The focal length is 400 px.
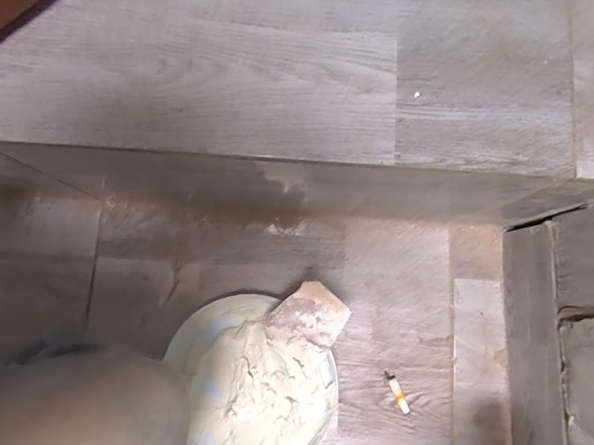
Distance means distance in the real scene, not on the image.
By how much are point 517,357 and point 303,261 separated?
251 mm

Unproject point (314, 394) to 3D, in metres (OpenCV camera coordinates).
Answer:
(0.018, 0.183, 0.423)

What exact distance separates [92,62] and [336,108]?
170 mm

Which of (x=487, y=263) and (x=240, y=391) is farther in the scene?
(x=487, y=263)

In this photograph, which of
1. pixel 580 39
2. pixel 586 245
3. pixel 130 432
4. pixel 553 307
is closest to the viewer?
pixel 130 432

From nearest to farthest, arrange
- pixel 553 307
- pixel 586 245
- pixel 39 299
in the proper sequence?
pixel 586 245 → pixel 553 307 → pixel 39 299

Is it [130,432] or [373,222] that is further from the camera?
[373,222]

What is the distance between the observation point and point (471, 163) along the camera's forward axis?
0.268 meters

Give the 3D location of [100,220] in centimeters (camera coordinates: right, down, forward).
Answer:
(-22.5, -0.2, 45.0)

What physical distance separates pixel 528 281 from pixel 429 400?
0.165 m

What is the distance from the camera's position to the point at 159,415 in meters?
0.250

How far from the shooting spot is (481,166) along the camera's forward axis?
26.8 centimetres

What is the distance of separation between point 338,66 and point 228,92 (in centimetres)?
7.8

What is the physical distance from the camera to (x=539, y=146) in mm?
272

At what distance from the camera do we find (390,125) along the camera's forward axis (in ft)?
0.885

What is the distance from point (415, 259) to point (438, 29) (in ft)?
0.832

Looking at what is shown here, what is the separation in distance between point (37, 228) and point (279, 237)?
0.272m

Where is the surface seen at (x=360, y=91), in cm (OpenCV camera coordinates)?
(4.3, -9.0, 27.1)

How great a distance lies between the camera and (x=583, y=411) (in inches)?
13.29

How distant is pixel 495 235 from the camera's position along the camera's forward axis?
467 mm

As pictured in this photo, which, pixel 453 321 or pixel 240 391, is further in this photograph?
pixel 453 321

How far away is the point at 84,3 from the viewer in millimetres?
273

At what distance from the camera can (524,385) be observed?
0.419m
